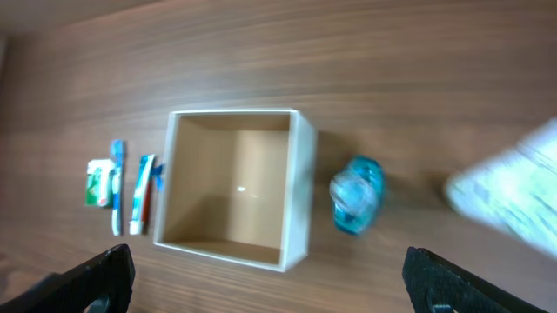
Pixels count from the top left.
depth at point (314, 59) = 44.9 centimeters.
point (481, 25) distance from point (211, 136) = 42.5 centimeters.
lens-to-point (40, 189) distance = 63.4 centimeters.
